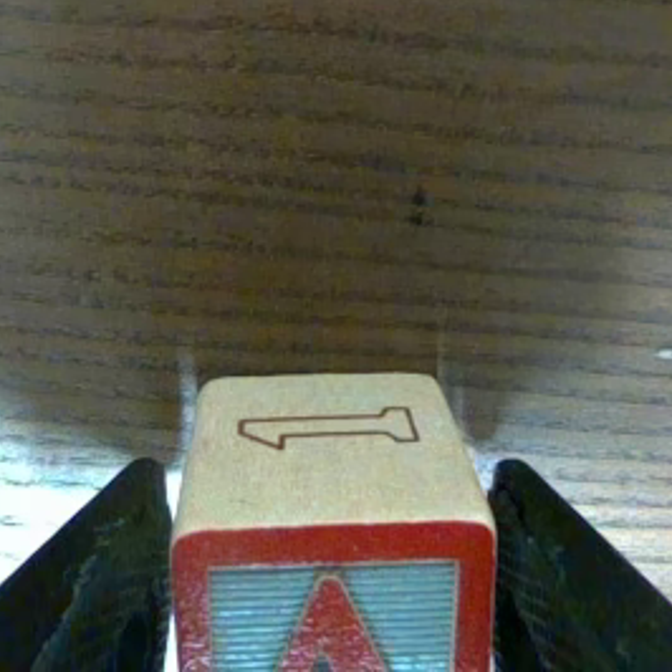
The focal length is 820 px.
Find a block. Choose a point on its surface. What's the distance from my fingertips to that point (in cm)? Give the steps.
Where the fingertips would meet: pixel (311, 508), depth ~ 9.5 cm
Block: pixel (332, 531), depth ~ 7.1 cm
Forward = object depth - fingertip depth = 7.1 - 9.5 = -2.4 cm
Right of the fingertips ~ 0.2 cm
Down from the fingertips ~ -0.6 cm
Total distance = sqrt(forward**2 + right**2 + down**2) = sqrt((-2.4)**2 + 0.2**2 + (-0.6)**2) = 2.5 cm
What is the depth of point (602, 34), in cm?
9.2
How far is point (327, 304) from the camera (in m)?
0.098
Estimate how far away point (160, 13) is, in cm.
8.8
